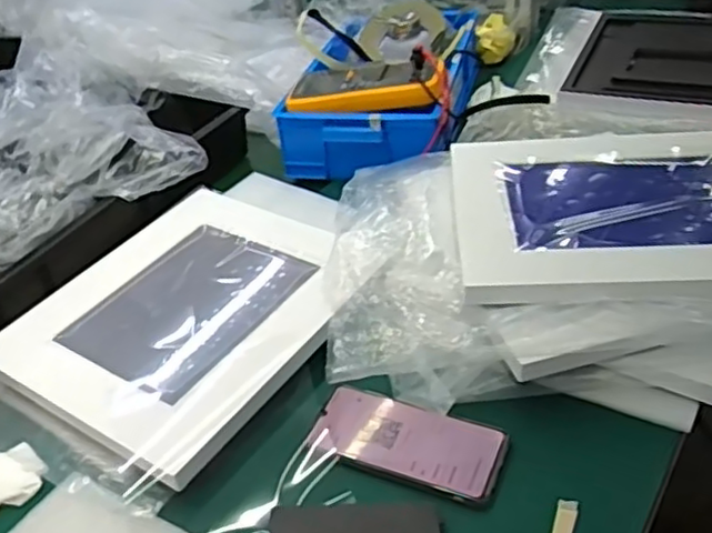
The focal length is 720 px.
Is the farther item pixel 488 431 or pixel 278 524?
pixel 488 431

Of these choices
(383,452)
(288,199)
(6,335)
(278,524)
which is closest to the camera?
(278,524)

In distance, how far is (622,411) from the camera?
55.4 centimetres

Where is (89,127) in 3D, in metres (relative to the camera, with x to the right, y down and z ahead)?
(-0.296, -0.153, 0.808)

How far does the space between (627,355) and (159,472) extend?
36.8 centimetres

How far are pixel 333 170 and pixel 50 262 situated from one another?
0.331m

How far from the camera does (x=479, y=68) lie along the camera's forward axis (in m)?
1.067

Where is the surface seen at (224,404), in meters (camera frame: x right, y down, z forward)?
(-0.106, 0.112, 0.572)

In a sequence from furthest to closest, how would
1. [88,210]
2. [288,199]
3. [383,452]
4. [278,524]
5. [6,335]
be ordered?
[288,199]
[88,210]
[6,335]
[383,452]
[278,524]

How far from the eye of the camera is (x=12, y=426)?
1.940ft

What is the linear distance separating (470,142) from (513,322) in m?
0.272

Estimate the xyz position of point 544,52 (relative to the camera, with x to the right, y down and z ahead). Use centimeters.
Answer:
(27.3, -30.7, 110.0)

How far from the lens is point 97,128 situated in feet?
2.652

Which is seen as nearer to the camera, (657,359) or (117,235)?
(657,359)

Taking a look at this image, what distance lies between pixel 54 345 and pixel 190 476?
19.7 centimetres

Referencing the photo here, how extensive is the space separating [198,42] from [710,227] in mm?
750

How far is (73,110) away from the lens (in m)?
0.817

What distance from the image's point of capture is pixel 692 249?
60.6cm

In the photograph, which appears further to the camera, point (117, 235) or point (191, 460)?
point (117, 235)

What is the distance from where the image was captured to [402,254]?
2.154 feet

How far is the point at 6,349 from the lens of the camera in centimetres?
62.1

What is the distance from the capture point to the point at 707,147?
0.755 metres

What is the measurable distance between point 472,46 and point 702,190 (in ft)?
1.538
